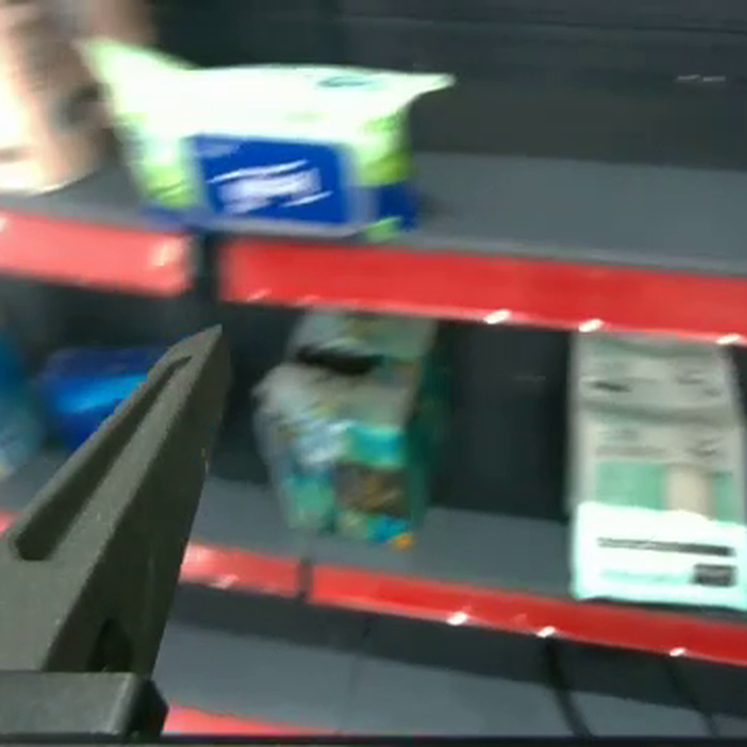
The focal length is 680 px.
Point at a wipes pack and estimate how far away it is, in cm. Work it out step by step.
Location: (264, 144)
Endpoints: (250, 228), (267, 65)
Span in the image = sqrt((267 - 250)**2 + (228 - 65)**2) = 164 px
Physical span ~ 9.3 cm
Distance = focal length * physical span / span in the image = 680 * 9.3 / 164 = 38.6 cm
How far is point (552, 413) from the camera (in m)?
0.832
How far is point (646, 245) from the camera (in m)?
0.410
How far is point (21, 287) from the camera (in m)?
0.857
